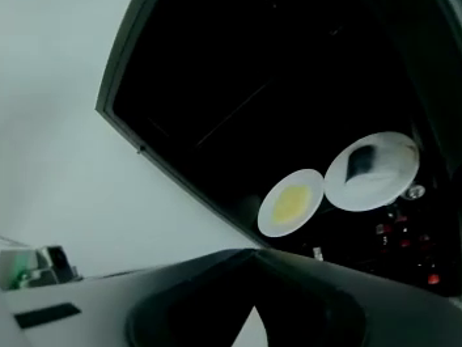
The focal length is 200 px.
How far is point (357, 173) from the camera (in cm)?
27.0
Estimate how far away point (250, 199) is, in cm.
40.2
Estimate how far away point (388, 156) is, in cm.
25.4
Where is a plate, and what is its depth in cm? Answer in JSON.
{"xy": [308, 178], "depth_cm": 37.0}
